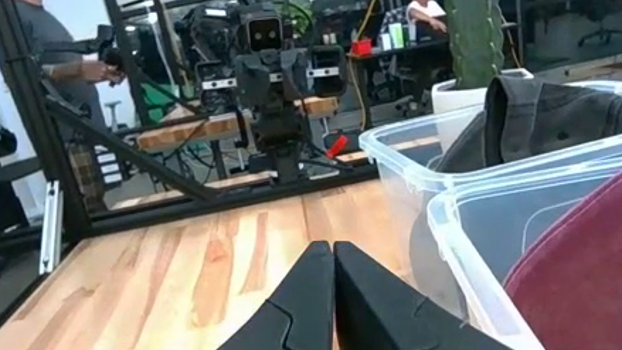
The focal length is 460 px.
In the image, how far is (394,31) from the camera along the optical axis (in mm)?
4378

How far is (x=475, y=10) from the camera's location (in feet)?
2.00

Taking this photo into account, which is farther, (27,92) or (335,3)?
(335,3)

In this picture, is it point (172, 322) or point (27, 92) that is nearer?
point (172, 322)

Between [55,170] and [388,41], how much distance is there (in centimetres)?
407.1

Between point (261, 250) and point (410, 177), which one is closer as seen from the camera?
point (410, 177)

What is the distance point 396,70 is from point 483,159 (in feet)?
14.69

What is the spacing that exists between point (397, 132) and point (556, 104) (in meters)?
0.15

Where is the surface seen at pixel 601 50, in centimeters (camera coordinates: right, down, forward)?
(310.0, -132.8, 500.8)

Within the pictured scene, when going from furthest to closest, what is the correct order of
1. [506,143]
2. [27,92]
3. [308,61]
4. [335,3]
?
1. [335,3]
2. [27,92]
3. [308,61]
4. [506,143]

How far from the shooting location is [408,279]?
45.3cm

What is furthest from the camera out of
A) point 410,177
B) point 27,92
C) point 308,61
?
point 27,92

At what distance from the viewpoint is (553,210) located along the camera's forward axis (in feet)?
0.88

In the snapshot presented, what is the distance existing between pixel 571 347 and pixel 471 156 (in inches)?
9.42

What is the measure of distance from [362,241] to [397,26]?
4.17 m

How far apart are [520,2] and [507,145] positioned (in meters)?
5.33

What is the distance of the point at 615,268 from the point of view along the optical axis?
0.24 m

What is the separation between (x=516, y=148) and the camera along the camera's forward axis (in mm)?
442

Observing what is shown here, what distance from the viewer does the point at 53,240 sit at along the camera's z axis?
2.209ft

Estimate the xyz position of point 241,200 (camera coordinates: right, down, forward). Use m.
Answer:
(-0.116, 0.043, 0.764)

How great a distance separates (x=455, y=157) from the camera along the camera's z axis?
0.45 m

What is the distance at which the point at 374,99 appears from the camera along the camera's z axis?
4.88 m

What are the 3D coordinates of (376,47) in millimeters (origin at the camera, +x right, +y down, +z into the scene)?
(621, -1221, 4465)
